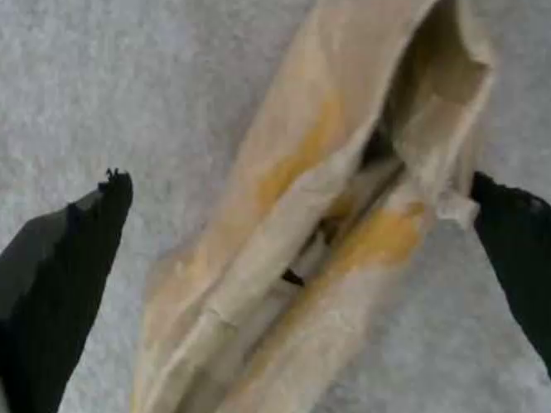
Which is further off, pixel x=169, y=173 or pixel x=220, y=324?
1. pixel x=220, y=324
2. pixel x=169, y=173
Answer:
2
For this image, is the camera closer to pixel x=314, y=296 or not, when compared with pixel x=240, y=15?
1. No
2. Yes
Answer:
2
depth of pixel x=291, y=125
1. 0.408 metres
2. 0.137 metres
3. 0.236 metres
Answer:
2
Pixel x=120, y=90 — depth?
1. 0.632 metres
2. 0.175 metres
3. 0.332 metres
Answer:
2
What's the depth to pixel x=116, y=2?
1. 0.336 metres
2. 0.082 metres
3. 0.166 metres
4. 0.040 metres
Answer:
3
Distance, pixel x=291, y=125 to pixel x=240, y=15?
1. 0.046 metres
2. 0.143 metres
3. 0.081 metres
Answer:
1
